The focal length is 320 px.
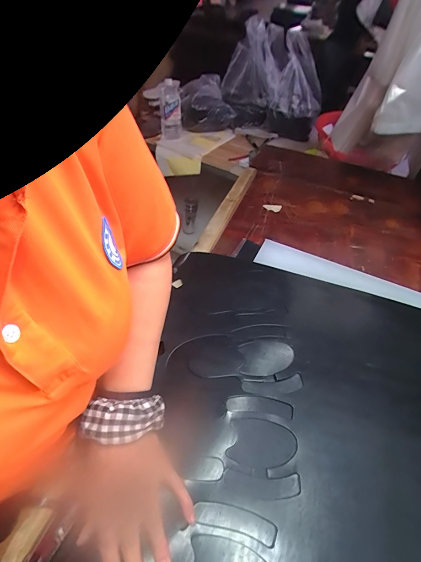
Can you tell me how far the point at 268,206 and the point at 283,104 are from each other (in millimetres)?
841

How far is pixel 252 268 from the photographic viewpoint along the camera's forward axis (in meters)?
0.594

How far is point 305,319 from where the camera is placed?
52.8 centimetres

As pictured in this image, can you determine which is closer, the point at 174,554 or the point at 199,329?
the point at 174,554

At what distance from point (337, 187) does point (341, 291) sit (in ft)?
1.527

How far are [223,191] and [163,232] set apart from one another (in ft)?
3.149

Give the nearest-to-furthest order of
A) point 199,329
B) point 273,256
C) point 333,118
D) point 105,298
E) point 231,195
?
point 105,298 < point 199,329 < point 273,256 < point 231,195 < point 333,118

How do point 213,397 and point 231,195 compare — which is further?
point 231,195

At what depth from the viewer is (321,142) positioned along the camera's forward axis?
49.95 inches

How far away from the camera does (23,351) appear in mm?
205

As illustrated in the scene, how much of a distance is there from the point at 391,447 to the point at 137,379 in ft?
1.072

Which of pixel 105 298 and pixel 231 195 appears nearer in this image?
pixel 105 298

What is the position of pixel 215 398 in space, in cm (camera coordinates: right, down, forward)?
(0.6, 15.4, 41.5)

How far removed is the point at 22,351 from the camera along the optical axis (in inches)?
8.08

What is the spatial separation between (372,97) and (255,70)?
0.755 metres

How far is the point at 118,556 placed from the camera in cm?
29.9

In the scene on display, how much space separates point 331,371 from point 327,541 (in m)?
0.200

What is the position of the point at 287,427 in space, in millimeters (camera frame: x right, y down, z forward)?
(97, 186, 403)

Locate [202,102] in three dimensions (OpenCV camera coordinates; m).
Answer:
(-0.035, -0.782, 1.396)

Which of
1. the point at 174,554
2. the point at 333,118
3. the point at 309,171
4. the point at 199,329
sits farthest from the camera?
the point at 333,118

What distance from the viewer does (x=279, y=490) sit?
356mm

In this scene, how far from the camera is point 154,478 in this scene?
33.9cm

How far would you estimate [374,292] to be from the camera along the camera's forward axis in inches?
22.94
